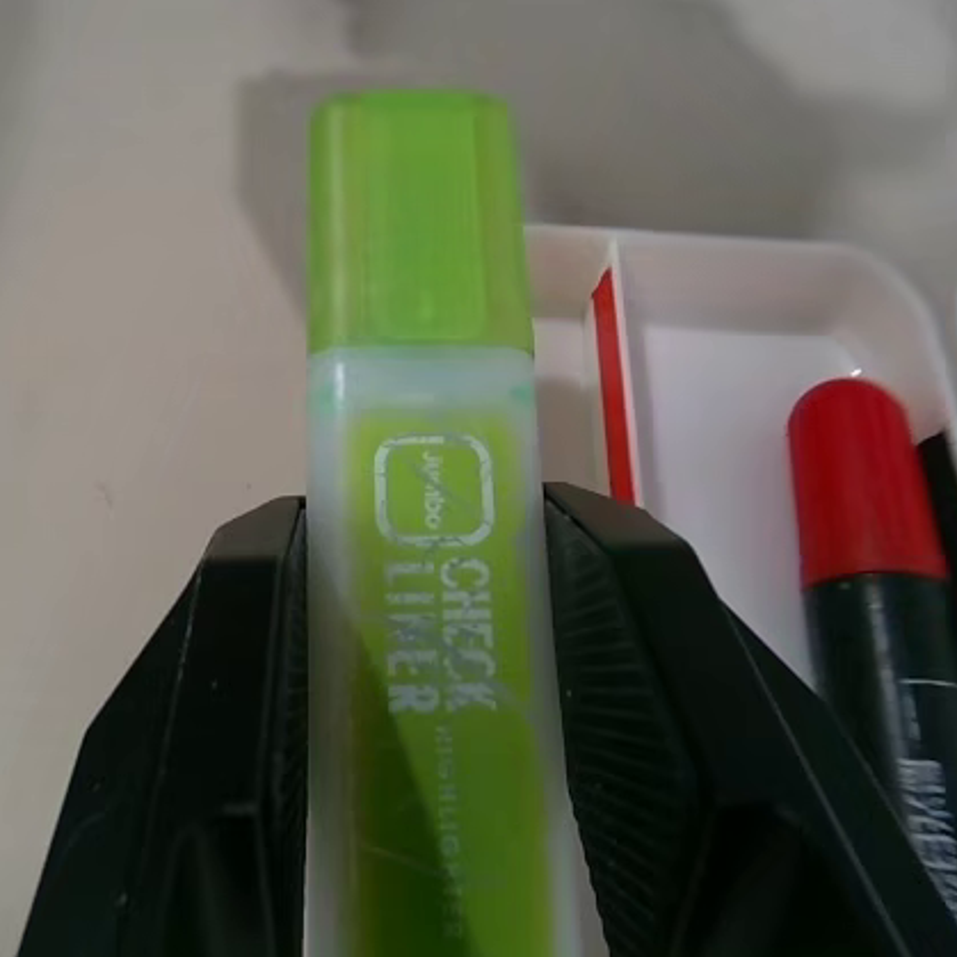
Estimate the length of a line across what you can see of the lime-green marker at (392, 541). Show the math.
Actual span: about 2.3 cm
Opposite edges: (309, 541), (544, 541)
Span in pixels = 544 - 309 = 235 px
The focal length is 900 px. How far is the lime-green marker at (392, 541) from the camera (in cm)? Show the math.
Depth = focal length * actual span / span in pixels = 900 * 2.3 / 235 = 8.8 cm
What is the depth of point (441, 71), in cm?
18.3
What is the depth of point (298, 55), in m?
0.184
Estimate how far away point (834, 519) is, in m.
0.137
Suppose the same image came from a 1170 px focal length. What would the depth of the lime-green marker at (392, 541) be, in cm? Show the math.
Depth = focal length * actual span / span in pixels = 1170 * 2.3 / 235 = 11.5 cm
